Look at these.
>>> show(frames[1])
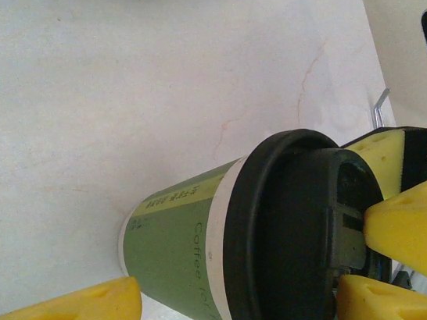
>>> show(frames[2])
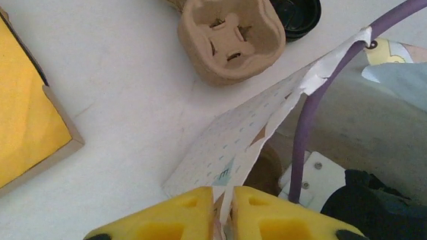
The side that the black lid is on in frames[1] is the right.
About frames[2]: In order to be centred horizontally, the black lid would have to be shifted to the left.
